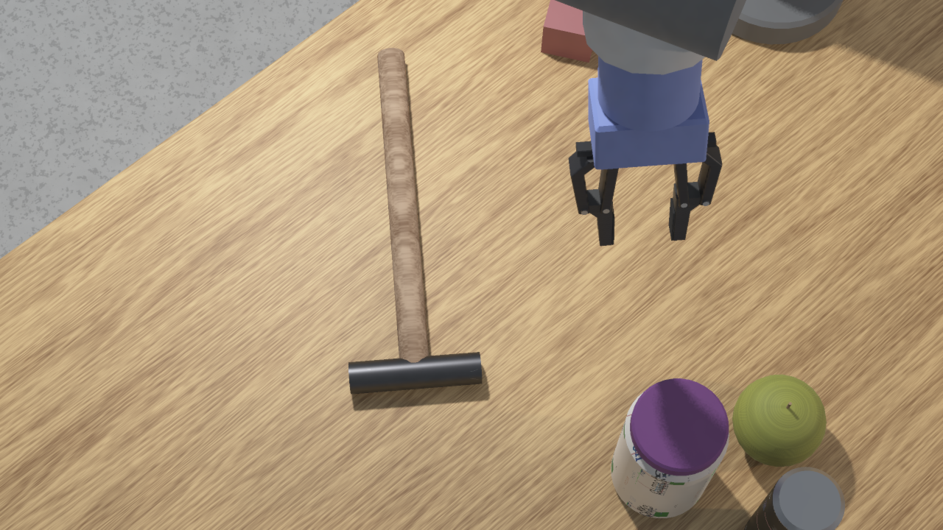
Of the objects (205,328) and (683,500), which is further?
(205,328)

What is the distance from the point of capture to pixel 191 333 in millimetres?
1294

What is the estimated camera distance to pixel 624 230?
133.7 centimetres

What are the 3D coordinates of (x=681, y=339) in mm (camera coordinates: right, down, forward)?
(180, 64, 1297)

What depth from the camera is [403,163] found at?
1.333 meters

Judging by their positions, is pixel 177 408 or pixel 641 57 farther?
pixel 177 408

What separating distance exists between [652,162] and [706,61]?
0.453 metres

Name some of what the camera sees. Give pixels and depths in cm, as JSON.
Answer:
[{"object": "jar", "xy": [670, 447], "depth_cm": 111.7}]

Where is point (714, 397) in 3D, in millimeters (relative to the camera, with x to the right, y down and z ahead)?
(182, 99, 1133)

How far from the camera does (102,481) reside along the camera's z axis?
124.2 cm

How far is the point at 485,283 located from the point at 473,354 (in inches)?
3.07

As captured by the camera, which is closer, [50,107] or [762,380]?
[762,380]

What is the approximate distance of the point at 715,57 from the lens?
0.858 m

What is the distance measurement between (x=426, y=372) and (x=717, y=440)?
0.261 metres

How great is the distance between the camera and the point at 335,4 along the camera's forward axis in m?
2.193

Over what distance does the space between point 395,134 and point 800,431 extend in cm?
43.5

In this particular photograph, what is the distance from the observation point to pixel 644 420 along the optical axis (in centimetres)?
112.6

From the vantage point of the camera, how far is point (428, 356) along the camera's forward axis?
1.266 meters
